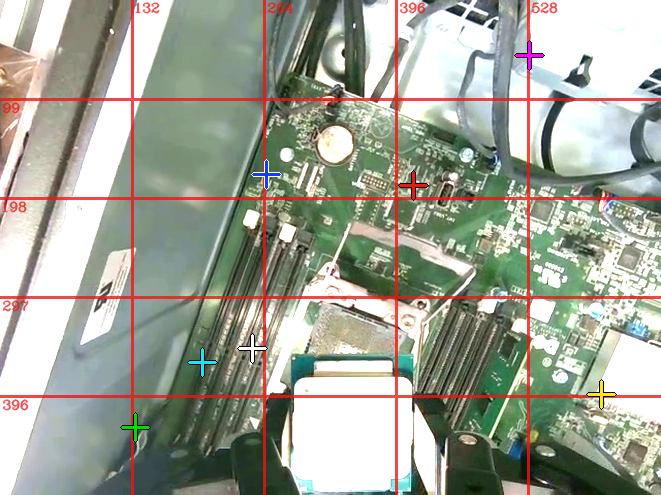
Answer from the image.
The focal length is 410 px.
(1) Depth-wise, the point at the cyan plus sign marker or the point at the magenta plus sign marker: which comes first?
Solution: the point at the magenta plus sign marker
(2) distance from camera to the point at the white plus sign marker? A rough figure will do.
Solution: roughly 24 cm
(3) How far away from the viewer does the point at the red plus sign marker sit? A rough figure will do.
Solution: roughly 23 cm
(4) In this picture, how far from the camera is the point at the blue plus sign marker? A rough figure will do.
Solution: roughly 23 cm
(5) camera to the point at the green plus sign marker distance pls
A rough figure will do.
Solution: roughly 22 cm
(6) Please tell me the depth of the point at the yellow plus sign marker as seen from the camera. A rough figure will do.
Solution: roughly 23 cm
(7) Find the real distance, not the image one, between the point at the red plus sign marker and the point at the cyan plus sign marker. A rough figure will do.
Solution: roughly 16 cm
